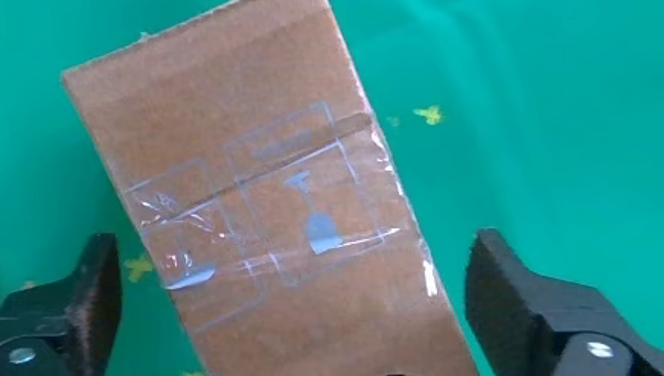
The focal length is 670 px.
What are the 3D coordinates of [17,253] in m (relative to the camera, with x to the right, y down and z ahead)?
(-0.159, 0.033, 0.317)

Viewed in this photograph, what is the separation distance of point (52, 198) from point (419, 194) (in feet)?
0.643

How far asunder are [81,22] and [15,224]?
0.107 meters

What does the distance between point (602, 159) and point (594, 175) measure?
10mm

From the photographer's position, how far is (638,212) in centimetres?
40.5

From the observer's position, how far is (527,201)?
1.265 feet

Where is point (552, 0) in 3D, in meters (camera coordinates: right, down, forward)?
(0.117, -0.101, 0.381)

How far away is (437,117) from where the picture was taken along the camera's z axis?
14.58 inches

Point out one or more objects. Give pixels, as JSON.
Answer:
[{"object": "cardboard box", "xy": [290, 268]}]

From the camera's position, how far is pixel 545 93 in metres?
0.385

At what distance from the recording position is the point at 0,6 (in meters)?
0.312

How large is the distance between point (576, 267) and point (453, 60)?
137mm

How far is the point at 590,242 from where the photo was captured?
395 mm

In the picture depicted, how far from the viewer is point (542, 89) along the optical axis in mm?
384

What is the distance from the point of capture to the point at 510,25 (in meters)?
0.377
